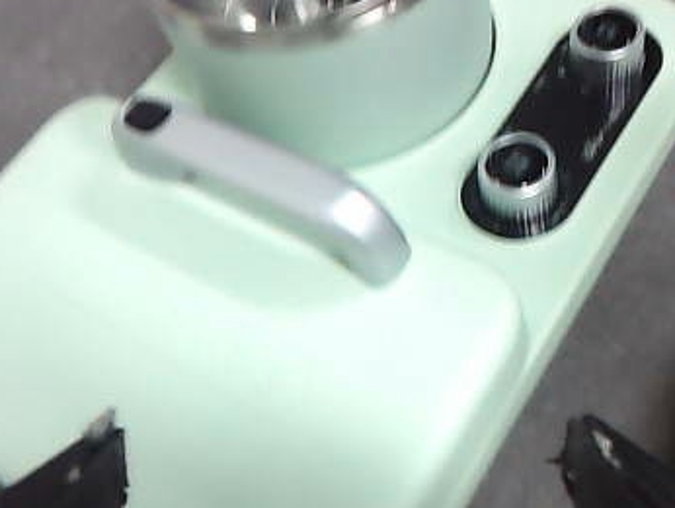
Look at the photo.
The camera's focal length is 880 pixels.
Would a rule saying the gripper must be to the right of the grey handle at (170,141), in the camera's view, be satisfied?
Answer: yes
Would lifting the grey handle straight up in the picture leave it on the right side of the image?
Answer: no
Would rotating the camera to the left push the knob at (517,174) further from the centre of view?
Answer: yes
